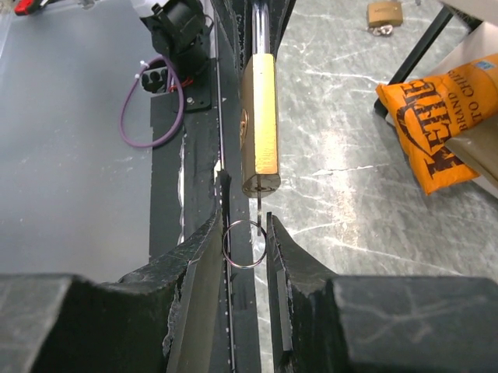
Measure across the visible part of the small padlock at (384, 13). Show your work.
Actual span ~ 5.8 cm
Edges: (367, 14), (401, 13)
Span in the image = sqrt((401 - 367)**2 + (14 - 13)**2) = 34 px
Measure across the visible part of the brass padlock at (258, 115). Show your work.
Actual span ~ 6.3 cm
Edges: (256, 54), (261, 196)
Span in the image = sqrt((261 - 256)**2 + (196 - 54)**2) = 142 px
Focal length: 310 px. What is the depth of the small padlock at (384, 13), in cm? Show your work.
Distance from the camera = focal length * actual span / span in the image = 310 * 5.8 / 34 = 52.9 cm
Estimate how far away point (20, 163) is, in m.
0.56
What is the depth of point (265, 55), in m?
0.12
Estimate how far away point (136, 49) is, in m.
0.62
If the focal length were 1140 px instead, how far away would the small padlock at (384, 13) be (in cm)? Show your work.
Distance from the camera = focal length * actual span / span in the image = 1140 * 5.8 / 34 = 194.5 cm
